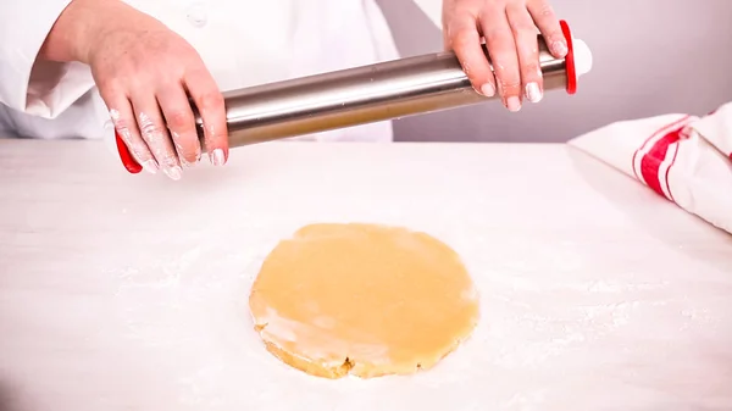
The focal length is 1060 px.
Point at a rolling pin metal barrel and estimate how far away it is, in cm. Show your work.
Location: (369, 94)
Edge pixels: (116, 142), (588, 57)
Span in pixels = sqrt((588 - 116)**2 + (142 - 57)**2) = 480 px
Real span ~ 40.8 cm
Distance = focal length * real span / span in pixels = 1060 * 40.8 / 480 = 90.1 cm
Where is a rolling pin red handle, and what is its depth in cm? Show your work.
Location: (570, 59)
Edge pixels: (565, 21), (574, 93)
Span in pixels = sqrt((574 - 565)**2 + (93 - 21)**2) = 73 px
Real span ~ 6.2 cm
Distance = focal length * real span / span in pixels = 1060 * 6.2 / 73 = 90.0 cm
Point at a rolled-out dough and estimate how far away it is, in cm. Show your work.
Location: (361, 301)
Edge pixels: (249, 299), (476, 301)
Span in pixels = sqrt((476 - 249)**2 + (301 - 299)**2) = 227 px
Real span ~ 19.6 cm
Distance = focal length * real span / span in pixels = 1060 * 19.6 / 227 = 91.5 cm
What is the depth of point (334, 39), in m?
1.18
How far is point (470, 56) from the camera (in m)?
0.91
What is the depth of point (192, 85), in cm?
88.0
